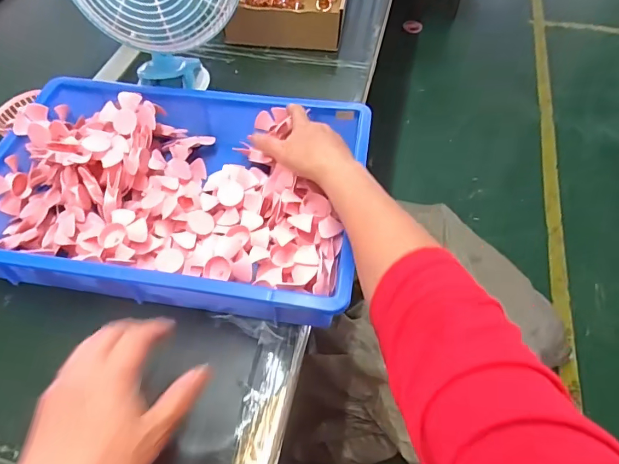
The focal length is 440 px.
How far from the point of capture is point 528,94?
1.612 meters

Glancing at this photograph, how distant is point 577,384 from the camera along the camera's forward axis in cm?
110.9

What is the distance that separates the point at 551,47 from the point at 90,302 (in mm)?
1895

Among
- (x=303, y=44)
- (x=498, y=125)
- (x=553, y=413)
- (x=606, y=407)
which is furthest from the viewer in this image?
(x=498, y=125)

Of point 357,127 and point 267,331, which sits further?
point 357,127

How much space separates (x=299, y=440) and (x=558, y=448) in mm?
874

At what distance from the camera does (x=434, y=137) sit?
1.500m

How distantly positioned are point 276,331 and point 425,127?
4.048 ft

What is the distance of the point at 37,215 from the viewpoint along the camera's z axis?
1.650 ft

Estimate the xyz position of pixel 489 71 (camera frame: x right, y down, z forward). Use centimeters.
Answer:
(70.7, -63.2, 176.5)

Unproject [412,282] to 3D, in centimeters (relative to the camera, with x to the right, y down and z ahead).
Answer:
(7.1, 3.5, 30.7)

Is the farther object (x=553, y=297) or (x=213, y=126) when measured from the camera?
(x=553, y=297)

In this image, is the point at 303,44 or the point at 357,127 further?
the point at 303,44

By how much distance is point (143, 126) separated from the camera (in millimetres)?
531

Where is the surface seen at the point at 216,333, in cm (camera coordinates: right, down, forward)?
(-9.9, 10.8, 45.7)

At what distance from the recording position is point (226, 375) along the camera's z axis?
43.2cm

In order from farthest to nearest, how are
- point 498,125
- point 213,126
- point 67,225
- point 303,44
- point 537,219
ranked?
point 498,125, point 537,219, point 303,44, point 213,126, point 67,225

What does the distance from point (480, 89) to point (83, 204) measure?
152.3cm

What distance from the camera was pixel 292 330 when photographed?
460 millimetres

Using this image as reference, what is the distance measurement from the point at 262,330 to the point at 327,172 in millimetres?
179

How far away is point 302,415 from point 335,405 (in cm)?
8.0

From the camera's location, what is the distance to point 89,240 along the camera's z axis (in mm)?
468

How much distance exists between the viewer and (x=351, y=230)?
15.08 inches
